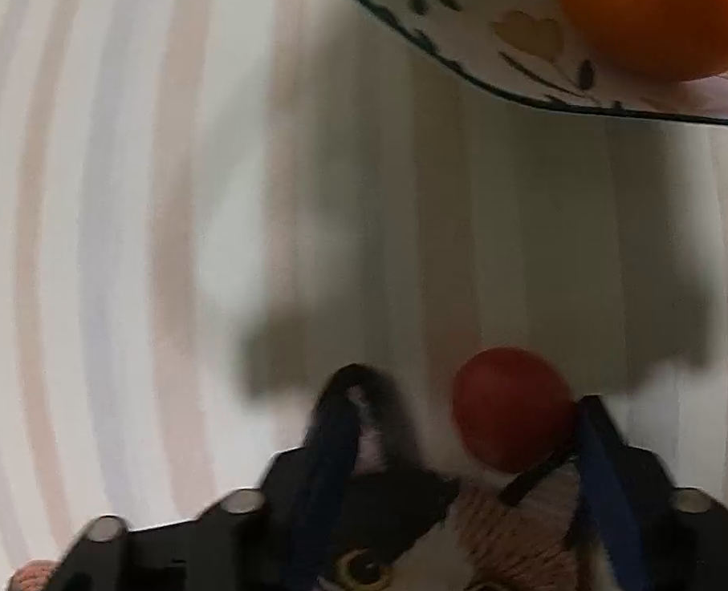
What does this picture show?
A dark gripper with blue inner pads is next to a small round red object on a striped cloth, with a cat design below and part of a patterned plate holding an orange object at the top.
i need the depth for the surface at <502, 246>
Roughly 0.135 meters.
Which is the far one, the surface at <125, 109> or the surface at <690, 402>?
The surface at <125, 109>.
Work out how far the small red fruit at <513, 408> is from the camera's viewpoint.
Roughly 0.114 meters.
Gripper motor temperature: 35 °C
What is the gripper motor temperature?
The gripper motor temperature is 35 °C.
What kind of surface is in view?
It is a pale cloth with soft coloured stripes.
